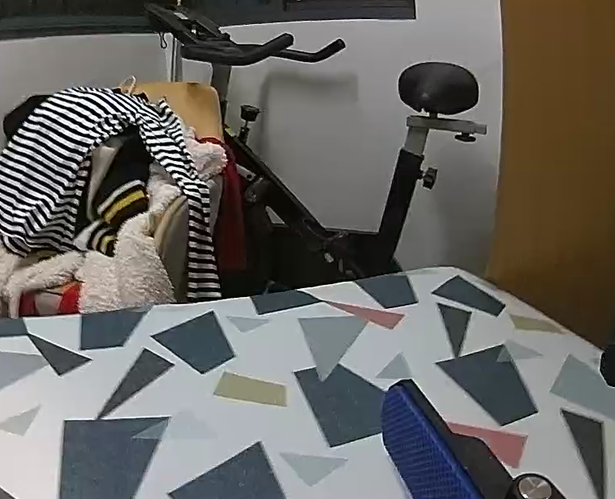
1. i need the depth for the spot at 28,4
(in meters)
1.304 meters
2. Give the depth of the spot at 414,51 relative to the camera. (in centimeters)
135.7 centimeters
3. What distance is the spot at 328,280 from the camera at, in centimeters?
130.6 centimeters
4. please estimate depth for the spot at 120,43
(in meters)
1.452 meters
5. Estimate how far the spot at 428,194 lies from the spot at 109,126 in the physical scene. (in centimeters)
94.8 centimeters
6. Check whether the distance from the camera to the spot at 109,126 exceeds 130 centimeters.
No
